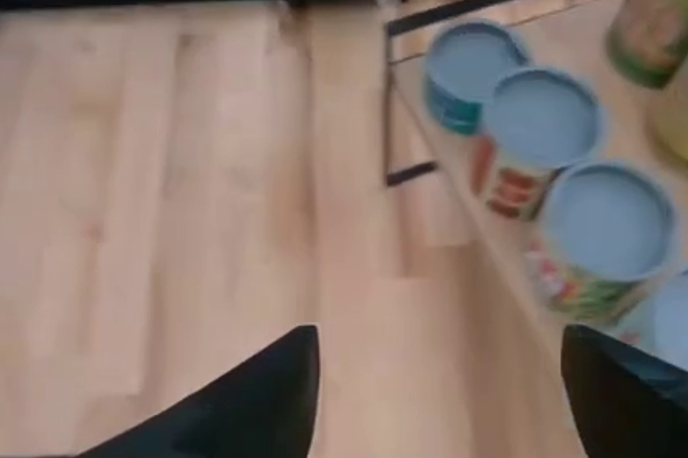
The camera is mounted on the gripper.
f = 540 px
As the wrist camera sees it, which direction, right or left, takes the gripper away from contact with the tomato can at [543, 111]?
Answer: left
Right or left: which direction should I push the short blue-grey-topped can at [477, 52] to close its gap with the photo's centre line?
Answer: left
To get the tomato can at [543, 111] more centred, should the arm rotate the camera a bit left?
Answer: no
